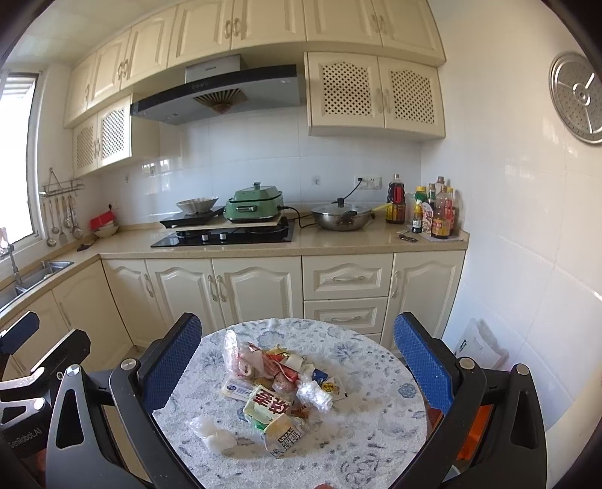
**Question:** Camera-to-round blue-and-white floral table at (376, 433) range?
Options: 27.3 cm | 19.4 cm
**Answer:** 27.3 cm

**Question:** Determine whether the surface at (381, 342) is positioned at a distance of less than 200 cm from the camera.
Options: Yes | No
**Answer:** Yes

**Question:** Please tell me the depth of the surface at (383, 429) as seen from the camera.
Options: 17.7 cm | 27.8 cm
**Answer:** 27.8 cm

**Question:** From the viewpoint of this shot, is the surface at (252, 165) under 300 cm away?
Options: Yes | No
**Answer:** Yes

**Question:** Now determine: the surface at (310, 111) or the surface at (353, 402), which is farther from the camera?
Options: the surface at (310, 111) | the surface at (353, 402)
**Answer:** the surface at (310, 111)

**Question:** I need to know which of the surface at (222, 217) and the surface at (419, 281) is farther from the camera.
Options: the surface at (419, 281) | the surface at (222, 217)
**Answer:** the surface at (222, 217)

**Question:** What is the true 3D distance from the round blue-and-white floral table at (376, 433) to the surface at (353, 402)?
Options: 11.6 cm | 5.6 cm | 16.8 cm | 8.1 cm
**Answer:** 8.1 cm

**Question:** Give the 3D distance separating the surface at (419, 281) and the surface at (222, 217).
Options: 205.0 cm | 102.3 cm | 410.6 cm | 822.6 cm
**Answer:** 102.3 cm

